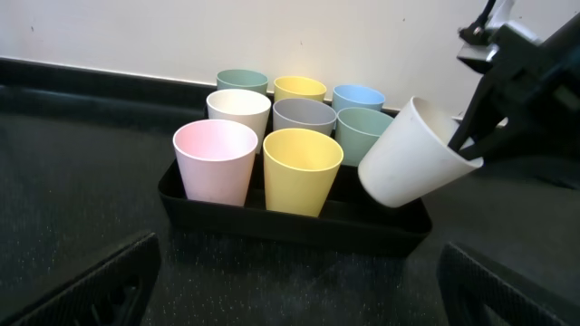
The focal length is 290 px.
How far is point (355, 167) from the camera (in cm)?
33.3
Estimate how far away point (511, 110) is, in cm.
20.0
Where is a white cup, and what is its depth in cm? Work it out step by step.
Pixel: (410, 164)
Opposite edges: (389, 125), (434, 189)
Size in pixels = √((434 − 389)² + (189 − 125)²) = 78 px
True size ≈ 6.7 cm
Depth = focal length × true size ÷ size in pixels = 290 × 6.7 ÷ 78 = 24.9 cm
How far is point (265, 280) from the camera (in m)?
0.257
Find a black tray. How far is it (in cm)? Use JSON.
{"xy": [359, 226], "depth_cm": 26.4}
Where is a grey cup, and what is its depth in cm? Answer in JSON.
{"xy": [304, 113], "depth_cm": 38.7}
